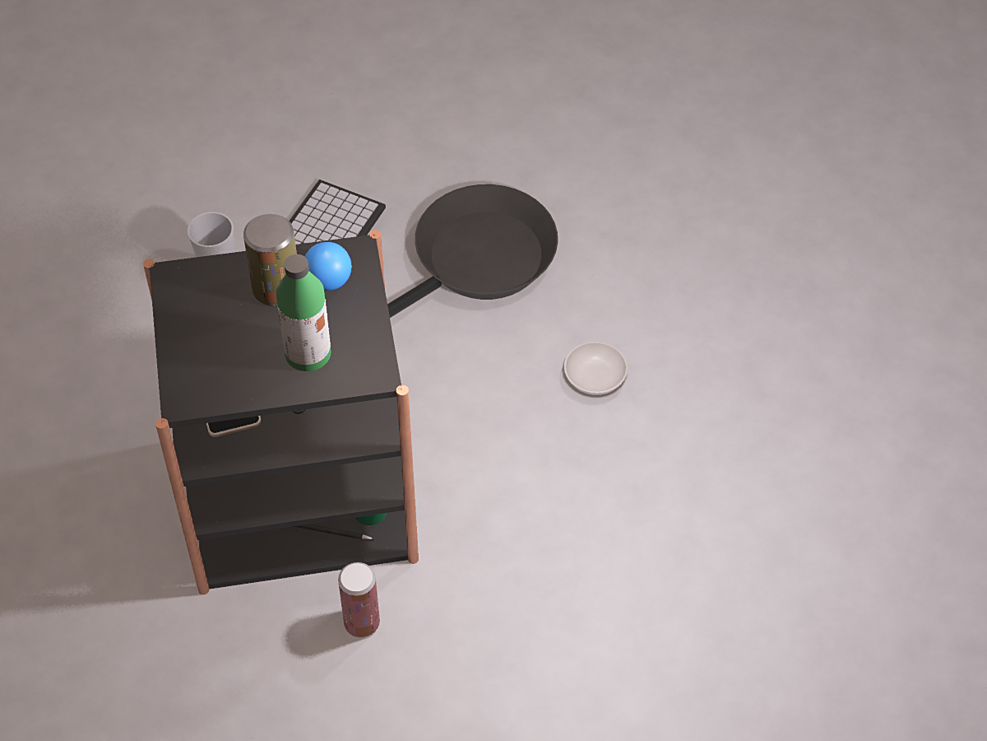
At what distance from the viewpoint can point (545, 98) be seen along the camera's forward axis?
335.4 cm

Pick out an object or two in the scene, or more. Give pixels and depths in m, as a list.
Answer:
- can (359, 599): 2.618 m
- ball (329, 264): 2.483 m

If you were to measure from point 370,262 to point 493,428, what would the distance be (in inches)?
18.55

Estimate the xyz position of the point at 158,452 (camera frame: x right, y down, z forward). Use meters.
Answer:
(-0.524, 0.128, 2.903)

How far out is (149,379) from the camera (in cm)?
298.5

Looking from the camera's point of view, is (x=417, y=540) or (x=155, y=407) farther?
(x=155, y=407)

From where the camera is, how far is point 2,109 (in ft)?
10.94

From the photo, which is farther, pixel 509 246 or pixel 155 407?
pixel 509 246

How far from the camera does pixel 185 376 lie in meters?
2.45

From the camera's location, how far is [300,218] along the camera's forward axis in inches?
124.52

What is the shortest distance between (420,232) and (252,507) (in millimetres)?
665

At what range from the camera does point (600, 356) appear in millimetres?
3002

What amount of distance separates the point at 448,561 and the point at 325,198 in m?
0.74

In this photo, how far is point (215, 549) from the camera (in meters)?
2.78

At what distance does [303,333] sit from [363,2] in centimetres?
128.8

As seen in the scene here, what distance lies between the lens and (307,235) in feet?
10.31

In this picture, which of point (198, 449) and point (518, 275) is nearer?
point (198, 449)

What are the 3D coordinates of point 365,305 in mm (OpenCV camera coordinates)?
(-174, -88, 2517)
